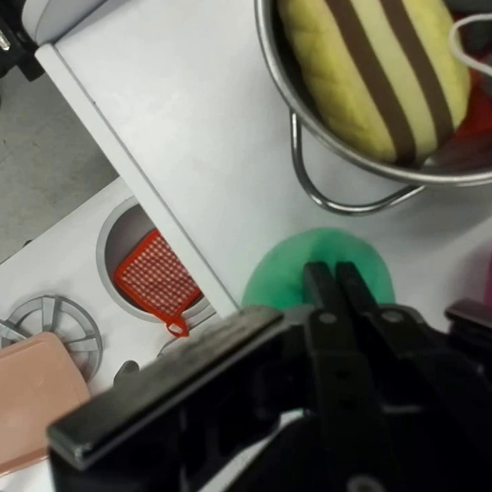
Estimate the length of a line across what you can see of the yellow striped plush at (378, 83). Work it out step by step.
Real span ~ 5.3 cm
Edge pixels: (306, 83), (469, 83)
Span in the image = 469 - 306 = 163 px
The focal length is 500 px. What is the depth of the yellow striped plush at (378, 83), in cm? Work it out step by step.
Depth = focal length * real span / span in the image = 500 * 5.3 / 163 = 16.3 cm
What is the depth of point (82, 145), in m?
1.05
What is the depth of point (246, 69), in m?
0.21
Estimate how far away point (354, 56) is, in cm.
16.2
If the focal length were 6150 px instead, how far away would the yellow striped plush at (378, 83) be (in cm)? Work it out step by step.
Depth = focal length * real span / span in the image = 6150 * 5.3 / 163 = 200.0 cm
